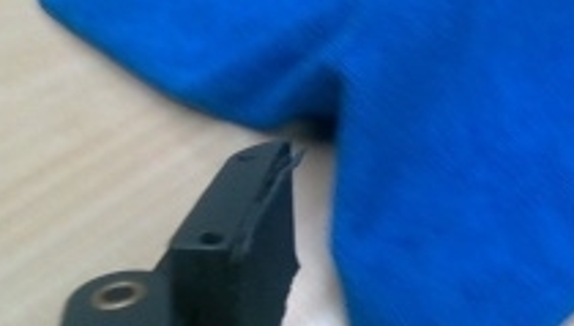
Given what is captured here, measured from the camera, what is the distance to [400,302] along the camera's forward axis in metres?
0.185

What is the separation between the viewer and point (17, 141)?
23.3 centimetres

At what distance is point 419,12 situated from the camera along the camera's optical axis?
225 mm

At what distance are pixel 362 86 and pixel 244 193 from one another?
132mm

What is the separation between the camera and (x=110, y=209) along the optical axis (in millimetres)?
213

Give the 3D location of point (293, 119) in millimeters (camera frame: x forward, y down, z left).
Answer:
(230, -17, -3)

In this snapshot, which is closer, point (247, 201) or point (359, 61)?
point (247, 201)

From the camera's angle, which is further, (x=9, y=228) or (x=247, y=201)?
(x=9, y=228)

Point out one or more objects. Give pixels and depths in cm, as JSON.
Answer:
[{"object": "cloth", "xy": [509, 56], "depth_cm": 24.2}]

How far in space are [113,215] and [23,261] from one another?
0.097ft

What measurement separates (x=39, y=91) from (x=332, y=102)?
4.56 inches

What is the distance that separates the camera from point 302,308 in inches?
7.37

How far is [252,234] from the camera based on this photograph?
0.245 feet

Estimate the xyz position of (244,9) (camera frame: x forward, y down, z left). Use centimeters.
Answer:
(27.5, -7.0, 1.8)

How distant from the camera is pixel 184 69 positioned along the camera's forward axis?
0.815ft

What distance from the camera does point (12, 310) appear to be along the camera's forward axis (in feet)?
0.631

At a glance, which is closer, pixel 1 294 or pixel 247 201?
pixel 247 201
